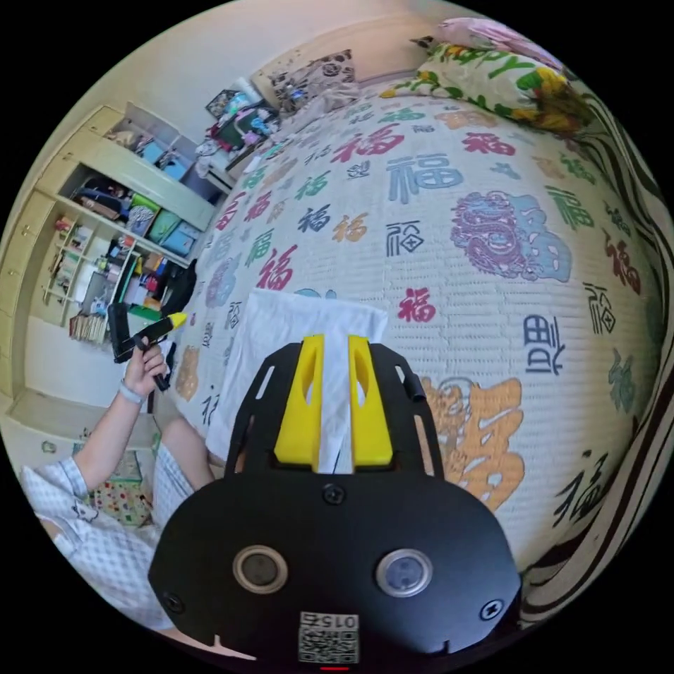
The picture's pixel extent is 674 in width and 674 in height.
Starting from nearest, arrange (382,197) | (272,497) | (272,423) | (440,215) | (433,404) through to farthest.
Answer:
(272,497) < (272,423) < (433,404) < (440,215) < (382,197)

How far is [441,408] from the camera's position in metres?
0.179

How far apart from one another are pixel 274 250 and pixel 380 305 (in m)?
0.274

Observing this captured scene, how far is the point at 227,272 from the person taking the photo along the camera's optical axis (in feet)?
1.582

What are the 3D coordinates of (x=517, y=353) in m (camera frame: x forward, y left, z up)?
(0.152, -0.184, -0.016)

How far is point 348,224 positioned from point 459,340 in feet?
0.814

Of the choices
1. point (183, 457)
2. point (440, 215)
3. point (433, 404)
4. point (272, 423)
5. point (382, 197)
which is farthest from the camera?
point (183, 457)

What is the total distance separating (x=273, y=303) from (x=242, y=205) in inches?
22.32

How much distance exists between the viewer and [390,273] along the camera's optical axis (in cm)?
24.5

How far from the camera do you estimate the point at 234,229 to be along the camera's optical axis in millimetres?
561

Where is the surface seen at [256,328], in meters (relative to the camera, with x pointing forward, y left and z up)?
(0.343, 0.146, 0.016)

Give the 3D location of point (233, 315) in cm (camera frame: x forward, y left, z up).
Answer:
(40.5, 22.7, 4.9)

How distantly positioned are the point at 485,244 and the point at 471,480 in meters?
0.267

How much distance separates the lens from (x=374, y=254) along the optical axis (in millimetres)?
264

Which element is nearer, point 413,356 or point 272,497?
point 272,497

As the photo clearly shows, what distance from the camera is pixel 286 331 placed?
0.304 m

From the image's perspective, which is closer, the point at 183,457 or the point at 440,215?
the point at 440,215

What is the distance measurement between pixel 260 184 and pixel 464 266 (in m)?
0.768

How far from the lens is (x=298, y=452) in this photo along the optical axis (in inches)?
2.32

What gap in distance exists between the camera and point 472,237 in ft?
0.655

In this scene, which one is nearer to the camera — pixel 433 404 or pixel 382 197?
pixel 433 404

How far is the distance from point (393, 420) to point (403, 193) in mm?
345

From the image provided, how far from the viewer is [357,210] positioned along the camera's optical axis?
0.993 ft
